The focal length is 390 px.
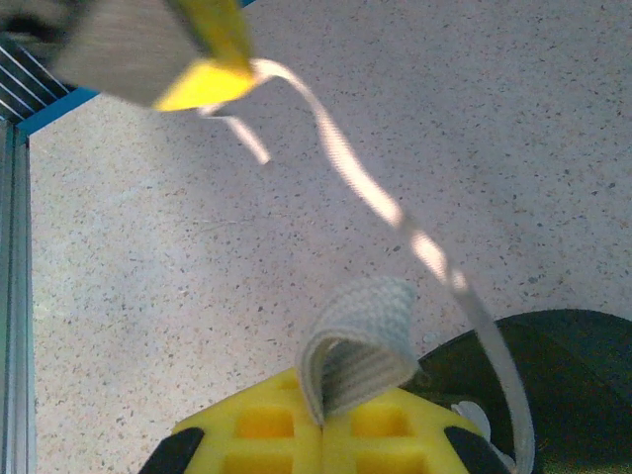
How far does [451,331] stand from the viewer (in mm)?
232

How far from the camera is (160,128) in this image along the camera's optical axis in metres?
0.414

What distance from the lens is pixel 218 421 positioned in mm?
65

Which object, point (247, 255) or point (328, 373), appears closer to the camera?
point (328, 373)

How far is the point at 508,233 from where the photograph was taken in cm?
25.1

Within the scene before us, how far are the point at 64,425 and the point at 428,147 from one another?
1.121ft

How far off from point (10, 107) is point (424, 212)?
22.36 inches

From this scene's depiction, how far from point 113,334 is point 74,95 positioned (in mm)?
382

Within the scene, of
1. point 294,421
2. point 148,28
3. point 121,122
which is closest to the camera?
point 294,421

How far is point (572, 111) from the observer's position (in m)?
0.279

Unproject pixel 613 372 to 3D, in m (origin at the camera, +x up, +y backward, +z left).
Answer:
(-0.060, -0.168, -0.131)

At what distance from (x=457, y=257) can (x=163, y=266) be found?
231 mm

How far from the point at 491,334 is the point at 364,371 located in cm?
15.5

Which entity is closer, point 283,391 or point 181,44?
point 283,391

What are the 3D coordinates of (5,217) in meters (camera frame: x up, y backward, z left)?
(0.022, -0.419, 0.339)

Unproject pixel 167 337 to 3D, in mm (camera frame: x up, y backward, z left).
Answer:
(-76, -288, 111)

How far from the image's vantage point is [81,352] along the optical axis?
305 mm

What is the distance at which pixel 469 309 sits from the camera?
235 mm

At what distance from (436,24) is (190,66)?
31.9 cm

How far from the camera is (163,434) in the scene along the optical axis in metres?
0.254

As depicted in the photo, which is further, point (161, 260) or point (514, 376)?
point (161, 260)

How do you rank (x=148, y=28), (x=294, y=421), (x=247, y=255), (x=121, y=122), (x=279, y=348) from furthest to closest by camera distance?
(x=121, y=122) → (x=247, y=255) → (x=279, y=348) → (x=148, y=28) → (x=294, y=421)

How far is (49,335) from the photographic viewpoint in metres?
0.323
